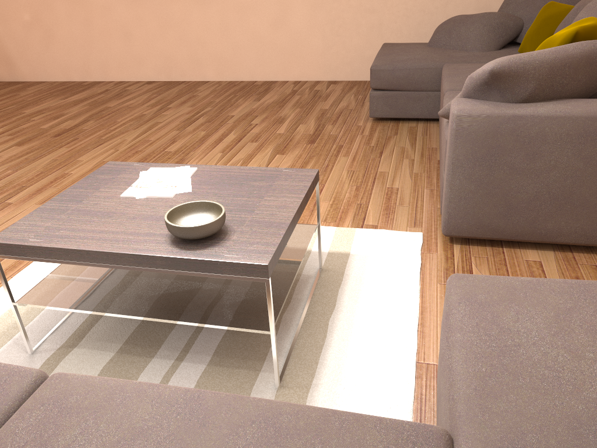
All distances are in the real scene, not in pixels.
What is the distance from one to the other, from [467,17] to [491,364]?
4.53m

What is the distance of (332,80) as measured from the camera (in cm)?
669

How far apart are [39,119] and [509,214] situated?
5.12 metres

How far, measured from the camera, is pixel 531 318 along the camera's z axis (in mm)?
1370

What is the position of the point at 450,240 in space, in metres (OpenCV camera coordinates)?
(0.85, 0.09, 2.89)

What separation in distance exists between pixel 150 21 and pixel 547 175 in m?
5.93

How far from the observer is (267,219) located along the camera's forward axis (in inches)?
78.3

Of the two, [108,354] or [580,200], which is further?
[580,200]

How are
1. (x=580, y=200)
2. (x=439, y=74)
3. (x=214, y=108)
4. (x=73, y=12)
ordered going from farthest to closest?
(x=73, y=12)
(x=214, y=108)
(x=439, y=74)
(x=580, y=200)

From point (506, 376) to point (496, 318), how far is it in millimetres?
228

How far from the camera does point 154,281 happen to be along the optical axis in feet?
7.14

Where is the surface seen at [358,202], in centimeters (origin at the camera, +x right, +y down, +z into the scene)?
(40, -14, 339)

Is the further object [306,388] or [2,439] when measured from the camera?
[306,388]

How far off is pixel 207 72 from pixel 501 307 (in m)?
6.31

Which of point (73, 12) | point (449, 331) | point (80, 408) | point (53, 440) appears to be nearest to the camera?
point (53, 440)

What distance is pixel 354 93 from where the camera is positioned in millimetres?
6015

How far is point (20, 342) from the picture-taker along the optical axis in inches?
89.6

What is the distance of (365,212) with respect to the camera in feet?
10.7

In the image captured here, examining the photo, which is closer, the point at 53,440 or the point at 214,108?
the point at 53,440

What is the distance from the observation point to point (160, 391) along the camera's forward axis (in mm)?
1224

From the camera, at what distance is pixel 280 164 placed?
4.09m

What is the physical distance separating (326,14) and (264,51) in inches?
36.7

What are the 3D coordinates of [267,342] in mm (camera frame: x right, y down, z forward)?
(-129, 502, 2187)
